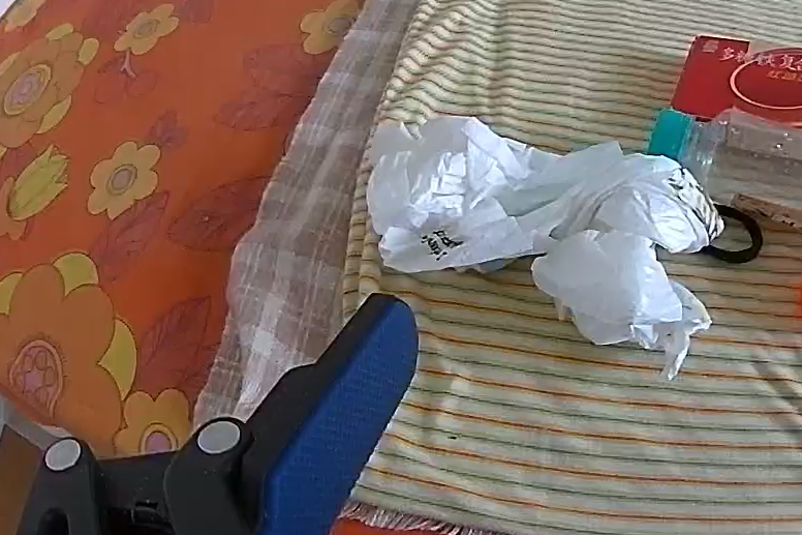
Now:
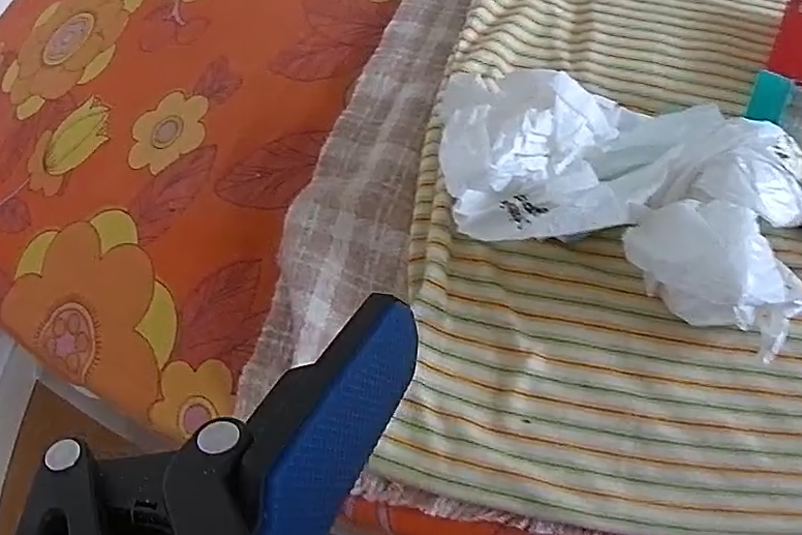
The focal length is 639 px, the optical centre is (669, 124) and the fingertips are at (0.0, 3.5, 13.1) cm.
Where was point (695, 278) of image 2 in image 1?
[593, 302]
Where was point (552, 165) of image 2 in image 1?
[467, 202]
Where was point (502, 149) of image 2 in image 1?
[420, 190]
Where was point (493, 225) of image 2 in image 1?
[413, 258]
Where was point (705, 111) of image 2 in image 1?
[605, 149]
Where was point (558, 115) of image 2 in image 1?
[470, 157]
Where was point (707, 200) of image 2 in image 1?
[606, 230]
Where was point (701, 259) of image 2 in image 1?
[598, 284]
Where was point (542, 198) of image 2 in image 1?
[456, 232]
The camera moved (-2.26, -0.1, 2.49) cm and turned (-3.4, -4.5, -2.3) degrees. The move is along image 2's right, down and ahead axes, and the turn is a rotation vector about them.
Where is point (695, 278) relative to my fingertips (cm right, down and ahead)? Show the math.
Same point in image 1: (593, 302)
Lens distortion: small
Corrected for the turn = (593, 302) rotated by (3.4, 4.5, 2.3) degrees = (638, 259)
Disparity in x = 638 − 695 = -57 px
Pixels from centre = 638 − 669 = -31 px
Depth = (focal length × move right − pixels from centre × move ahead) ÷ disparity = (639 × (-2.26) − (-31) × 2.49) ÷ (-57) = (-1444.14 − (-77.19)) ÷ (-57) = -1366.95 ÷ (-57) = 24.0 cm
Right of the camera = (x − centre x) × depth ÷ focal length = (695 − 669) × 24.0 ÷ 639 = 1.0 cm
Down from the camera = (y − centre y) × depth ÷ focal length = (278 − 124) × 24.0 ÷ 639 = 5.8 cm
Offset = (right, down, depth) − fingertips = (1.0, 5.8, 24.0) − (0.0, 3.5, 13.1) = (1.0, 2.3, 10.9) cm
If I closed now, would that point be between the fingertips? no
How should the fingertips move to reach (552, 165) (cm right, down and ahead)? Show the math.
Same point in image 1: (467, 202)
Lens distortion: too large to triangulate
Estimated depth ≈ 26.0 cm
Right of the camera = (x − centre x) × depth ÷ focal length = (552 − 669) × 26.0 ÷ 639 = -4.8 cm
Down from the camera = (y − centre y) × depth ÷ focal length = (165 − 124) × 26.0 ÷ 639 = 1.7 cm
Offset = (right, down, depth) − fingertips = (-4.8, 1.7, 26.0) − (0.0, 3.5, 13.1) = (-4.8, -1.8, 12.9) cm
If I closed now, would that point be between the fingertips? no
